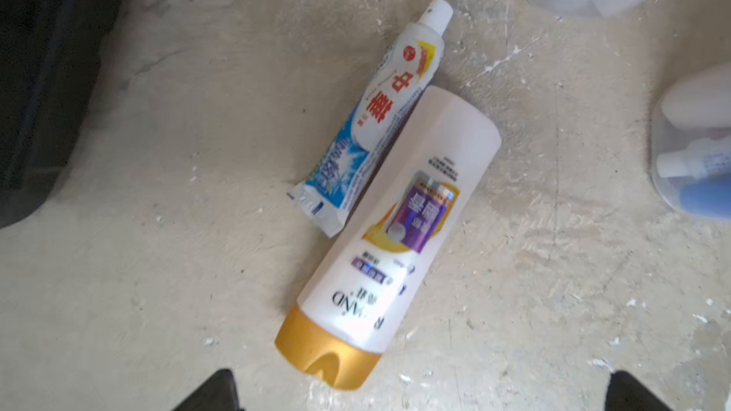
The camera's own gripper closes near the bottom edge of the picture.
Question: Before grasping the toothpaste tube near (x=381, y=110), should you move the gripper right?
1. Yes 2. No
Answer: 2

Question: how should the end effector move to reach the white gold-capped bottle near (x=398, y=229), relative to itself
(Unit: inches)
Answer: 0.4 inches to the left, 0.0 inches up and 2.6 inches forward

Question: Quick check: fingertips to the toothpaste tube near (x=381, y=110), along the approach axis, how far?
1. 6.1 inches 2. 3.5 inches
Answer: 2

